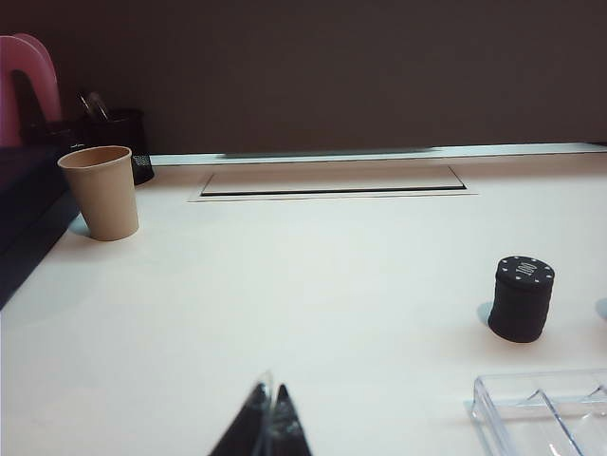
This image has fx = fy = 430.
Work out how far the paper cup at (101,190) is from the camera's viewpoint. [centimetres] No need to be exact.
roughly 46 cm
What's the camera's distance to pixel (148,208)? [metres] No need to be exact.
roughly 0.57 m
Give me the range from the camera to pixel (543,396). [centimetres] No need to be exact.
roughly 28 cm
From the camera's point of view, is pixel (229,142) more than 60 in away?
no
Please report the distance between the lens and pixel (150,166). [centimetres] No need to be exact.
roughly 67 cm
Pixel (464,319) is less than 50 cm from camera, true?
yes
